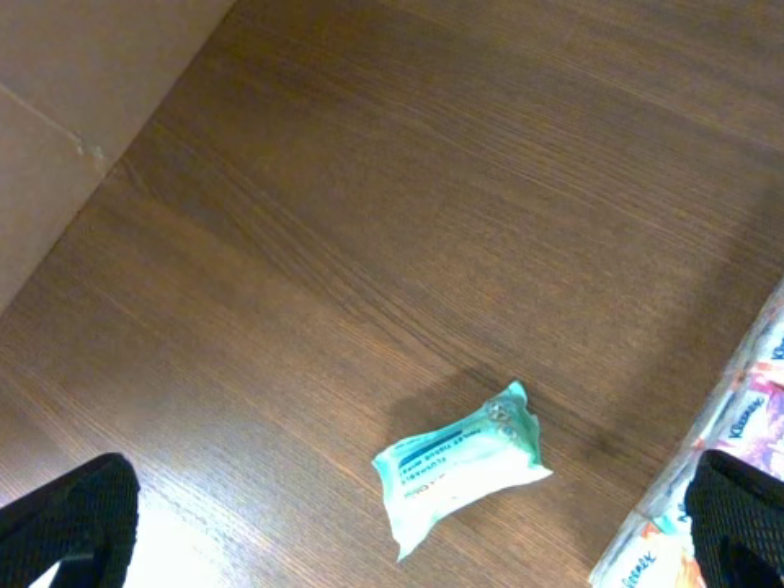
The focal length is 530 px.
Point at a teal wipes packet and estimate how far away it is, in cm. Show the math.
Pixel: (453, 464)
Edge pixels: (385, 507), (538, 429)
Size in pixels = √((538 − 385)² + (507 − 429)²) = 172 px
Physical size ≈ 11.3 cm
Distance from the camera = focal length × physical size ÷ size in pixels = 530 × 11.3 ÷ 172 = 34.8 cm
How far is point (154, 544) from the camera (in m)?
0.406
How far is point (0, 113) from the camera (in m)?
0.423
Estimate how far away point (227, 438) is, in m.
0.420
